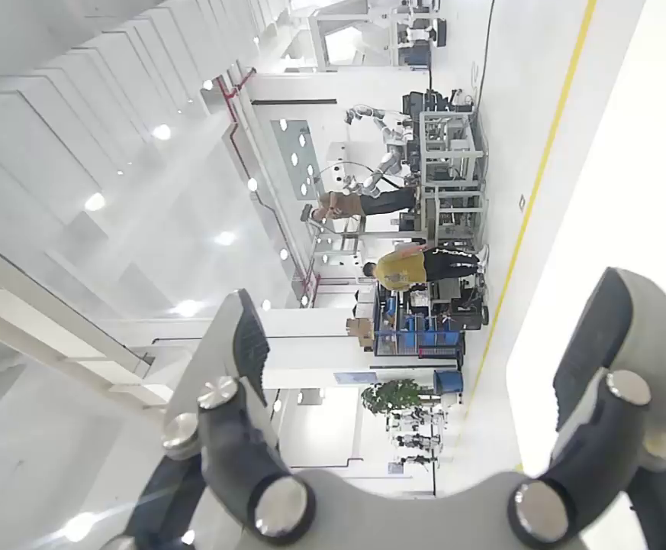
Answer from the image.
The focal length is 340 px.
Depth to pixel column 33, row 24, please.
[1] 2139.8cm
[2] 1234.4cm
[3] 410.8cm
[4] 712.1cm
3

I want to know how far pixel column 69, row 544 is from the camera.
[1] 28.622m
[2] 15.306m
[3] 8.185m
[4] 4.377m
4

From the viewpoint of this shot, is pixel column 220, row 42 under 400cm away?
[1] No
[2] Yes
1

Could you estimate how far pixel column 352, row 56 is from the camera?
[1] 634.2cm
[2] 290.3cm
1

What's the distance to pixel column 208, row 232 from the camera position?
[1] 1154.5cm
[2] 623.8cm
2

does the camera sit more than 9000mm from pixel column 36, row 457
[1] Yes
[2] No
2

